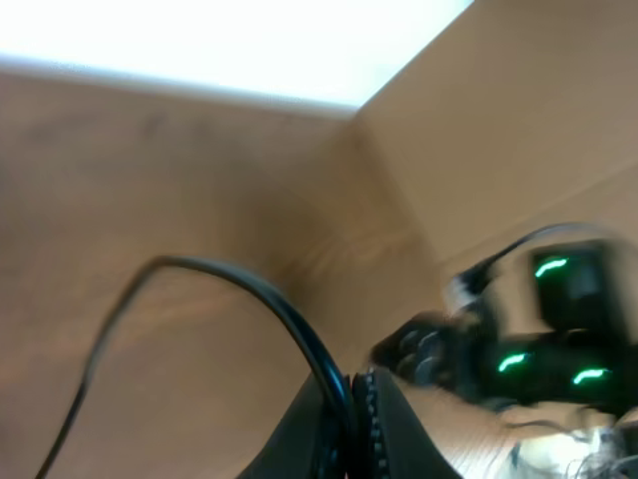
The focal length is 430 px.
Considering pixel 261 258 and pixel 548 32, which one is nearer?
pixel 261 258

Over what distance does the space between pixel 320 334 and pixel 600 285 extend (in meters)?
0.400

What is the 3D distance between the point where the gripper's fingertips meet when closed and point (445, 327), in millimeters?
300

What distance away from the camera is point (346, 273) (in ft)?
2.369

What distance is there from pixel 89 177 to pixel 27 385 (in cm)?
22.8

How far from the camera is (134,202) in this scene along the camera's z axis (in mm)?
528

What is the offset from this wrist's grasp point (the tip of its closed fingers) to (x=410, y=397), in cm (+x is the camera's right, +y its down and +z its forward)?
(14.1, 22.0, 59.1)

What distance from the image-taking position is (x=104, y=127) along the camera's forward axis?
54.6 cm

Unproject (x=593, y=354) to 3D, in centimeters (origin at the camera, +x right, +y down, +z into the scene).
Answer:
(20.0, 8.4, 29.8)

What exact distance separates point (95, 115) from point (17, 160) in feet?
0.372

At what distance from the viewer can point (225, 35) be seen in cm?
61.9

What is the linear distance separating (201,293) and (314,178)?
32.8cm

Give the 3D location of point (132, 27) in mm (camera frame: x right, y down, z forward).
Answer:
(-227, -259, 541)

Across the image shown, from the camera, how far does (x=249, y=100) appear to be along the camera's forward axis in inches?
29.64

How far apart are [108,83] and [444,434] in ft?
2.370

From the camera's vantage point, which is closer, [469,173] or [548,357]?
[548,357]

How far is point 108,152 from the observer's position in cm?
53.5

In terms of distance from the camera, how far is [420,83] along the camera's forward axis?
89.0 centimetres

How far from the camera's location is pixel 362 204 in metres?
0.843

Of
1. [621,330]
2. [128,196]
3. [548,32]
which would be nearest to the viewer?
[621,330]

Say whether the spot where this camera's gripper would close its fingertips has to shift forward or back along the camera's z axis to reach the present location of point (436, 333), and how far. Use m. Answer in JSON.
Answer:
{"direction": "forward", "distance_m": 0.272}

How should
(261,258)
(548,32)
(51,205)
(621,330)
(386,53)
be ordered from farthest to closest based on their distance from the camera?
(386,53), (548,32), (261,258), (51,205), (621,330)

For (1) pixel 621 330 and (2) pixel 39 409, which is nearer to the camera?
(1) pixel 621 330

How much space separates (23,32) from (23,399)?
0.383m

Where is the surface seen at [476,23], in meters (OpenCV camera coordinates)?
(0.297, -0.407, 0.790)

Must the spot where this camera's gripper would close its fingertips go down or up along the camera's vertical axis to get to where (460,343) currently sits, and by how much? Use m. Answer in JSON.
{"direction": "down", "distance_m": 0.056}

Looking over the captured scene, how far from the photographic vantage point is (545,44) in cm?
71.7
